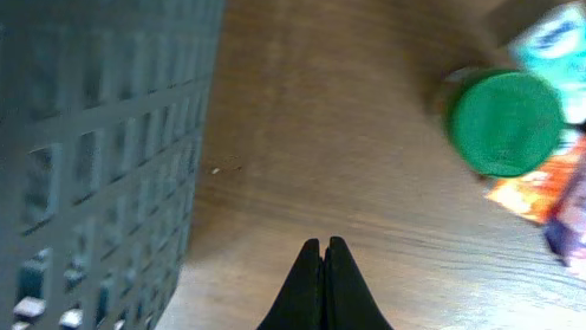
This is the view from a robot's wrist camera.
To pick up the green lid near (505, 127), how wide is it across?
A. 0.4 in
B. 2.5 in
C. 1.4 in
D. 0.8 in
B
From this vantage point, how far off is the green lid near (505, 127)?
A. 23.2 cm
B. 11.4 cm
A
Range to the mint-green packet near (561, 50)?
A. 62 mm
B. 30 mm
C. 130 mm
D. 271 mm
D
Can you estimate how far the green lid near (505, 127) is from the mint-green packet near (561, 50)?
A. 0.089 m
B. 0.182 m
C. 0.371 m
A
